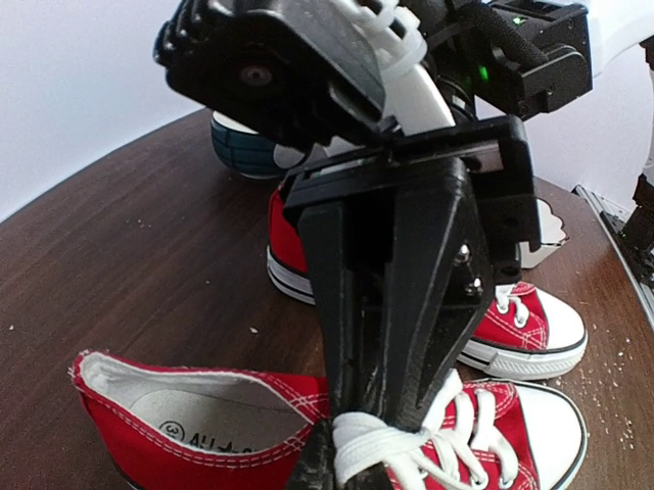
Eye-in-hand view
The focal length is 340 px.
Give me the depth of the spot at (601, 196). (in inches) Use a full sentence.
The distance from the camera to the spot at (601, 196) is 23.4 inches.
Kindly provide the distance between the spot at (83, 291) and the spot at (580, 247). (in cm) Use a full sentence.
The straight-line distance between the spot at (83, 291) and the spot at (580, 247) is 55.4 centimeters.
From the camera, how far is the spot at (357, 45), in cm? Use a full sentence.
From the lens, the spot at (357, 45) is about 7.0 centimeters away.
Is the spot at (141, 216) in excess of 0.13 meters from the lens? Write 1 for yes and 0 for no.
1
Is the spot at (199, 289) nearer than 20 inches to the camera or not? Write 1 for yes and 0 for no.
1
